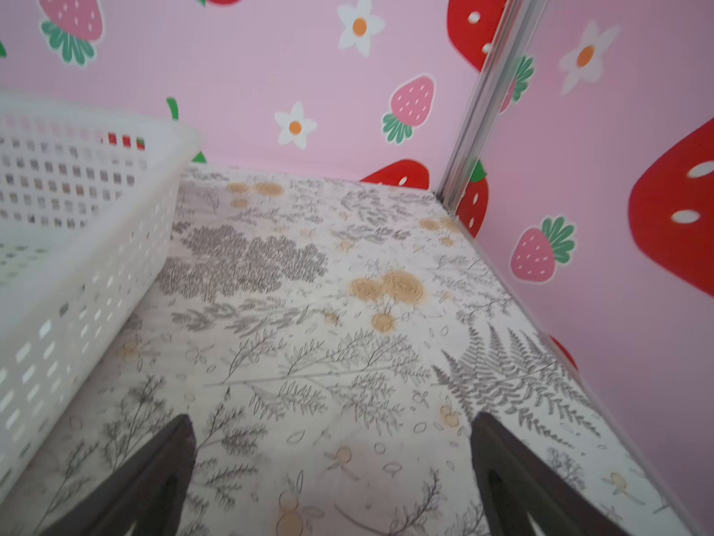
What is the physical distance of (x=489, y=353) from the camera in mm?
265

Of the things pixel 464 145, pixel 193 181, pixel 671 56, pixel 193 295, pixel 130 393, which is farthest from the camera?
pixel 464 145

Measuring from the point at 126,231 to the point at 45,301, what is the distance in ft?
0.181

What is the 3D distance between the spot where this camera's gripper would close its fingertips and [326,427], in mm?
102

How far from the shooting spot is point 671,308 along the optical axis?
0.906 feet

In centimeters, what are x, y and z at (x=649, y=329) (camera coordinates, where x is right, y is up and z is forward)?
(25.7, -5.1, 29.0)

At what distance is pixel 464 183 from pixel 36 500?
1.890 ft

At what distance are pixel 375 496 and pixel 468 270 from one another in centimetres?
24.9

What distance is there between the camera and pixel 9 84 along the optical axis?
34.4cm

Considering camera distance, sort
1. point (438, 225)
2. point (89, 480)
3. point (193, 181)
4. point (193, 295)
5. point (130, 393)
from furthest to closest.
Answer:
point (438, 225) → point (193, 181) → point (193, 295) → point (130, 393) → point (89, 480)

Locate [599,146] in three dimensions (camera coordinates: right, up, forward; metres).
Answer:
(0.255, 0.121, 0.338)

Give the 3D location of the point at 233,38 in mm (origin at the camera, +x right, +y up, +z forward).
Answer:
(-162, 279, 370)

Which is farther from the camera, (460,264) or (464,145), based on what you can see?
(464,145)

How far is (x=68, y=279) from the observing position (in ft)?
0.363

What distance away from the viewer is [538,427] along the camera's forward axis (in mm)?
223

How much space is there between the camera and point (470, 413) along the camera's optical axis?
0.218 metres

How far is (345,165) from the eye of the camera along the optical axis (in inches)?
19.47

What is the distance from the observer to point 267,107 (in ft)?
1.386

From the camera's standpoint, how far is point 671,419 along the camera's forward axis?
27.2 centimetres

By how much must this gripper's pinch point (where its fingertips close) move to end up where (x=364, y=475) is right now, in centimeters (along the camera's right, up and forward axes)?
(1.3, -6.1, 7.8)

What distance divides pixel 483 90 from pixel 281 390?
0.492 metres

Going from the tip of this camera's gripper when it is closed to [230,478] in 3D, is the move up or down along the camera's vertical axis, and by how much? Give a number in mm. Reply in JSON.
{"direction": "down", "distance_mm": 55}

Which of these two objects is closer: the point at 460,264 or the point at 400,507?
the point at 400,507

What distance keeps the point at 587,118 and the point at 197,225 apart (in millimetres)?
441

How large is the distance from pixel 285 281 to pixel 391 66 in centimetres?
34.2

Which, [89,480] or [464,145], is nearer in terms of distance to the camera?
[89,480]

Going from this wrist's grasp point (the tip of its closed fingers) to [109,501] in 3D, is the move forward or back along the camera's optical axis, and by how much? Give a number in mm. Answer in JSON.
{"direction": "back", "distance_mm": 36}
